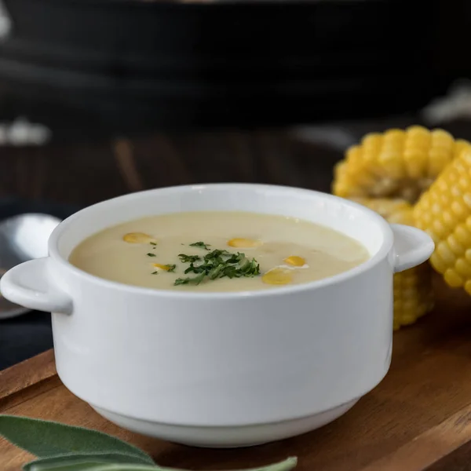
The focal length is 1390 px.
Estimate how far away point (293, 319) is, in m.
0.405
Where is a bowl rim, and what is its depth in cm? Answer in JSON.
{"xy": [227, 293], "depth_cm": 40.0}
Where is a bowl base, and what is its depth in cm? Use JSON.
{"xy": [227, 432], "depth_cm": 41.6}
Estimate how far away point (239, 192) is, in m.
0.493
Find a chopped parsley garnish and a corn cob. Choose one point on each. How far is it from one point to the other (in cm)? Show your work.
Chopped parsley garnish: pixel (218, 267), depth: about 43.7 cm
Corn cob: pixel (395, 163), depth: about 55.6 cm
Difference across the image: about 7.9 cm
Depth difference = 55.6 - 43.7 = 11.9 cm
Straight-line distance = sqrt(difference across the image^2 + depth difference^2) = sqrt(7.9^2 + 11.9^2) = 14.3 cm
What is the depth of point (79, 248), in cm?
46.1
